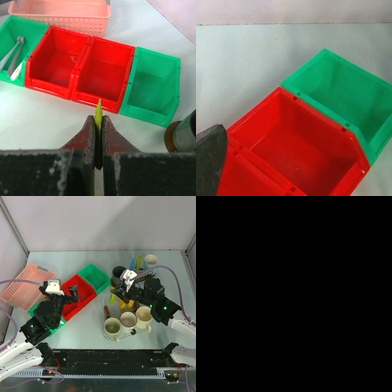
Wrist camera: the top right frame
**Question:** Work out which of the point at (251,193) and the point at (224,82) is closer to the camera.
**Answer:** The point at (251,193)

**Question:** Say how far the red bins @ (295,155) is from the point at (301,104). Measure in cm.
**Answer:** Roughly 9.0 centimetres

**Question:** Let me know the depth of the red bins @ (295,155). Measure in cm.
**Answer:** Roughly 47.1 centimetres

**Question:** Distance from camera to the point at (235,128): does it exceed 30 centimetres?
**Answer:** Yes

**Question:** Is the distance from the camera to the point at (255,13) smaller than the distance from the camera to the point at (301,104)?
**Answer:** No

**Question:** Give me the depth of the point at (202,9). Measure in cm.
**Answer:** Roughly 66.5 centimetres

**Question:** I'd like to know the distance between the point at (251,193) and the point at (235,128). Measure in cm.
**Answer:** Roughly 9.5 centimetres

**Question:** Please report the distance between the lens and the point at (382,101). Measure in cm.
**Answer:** Roughly 48.2 centimetres

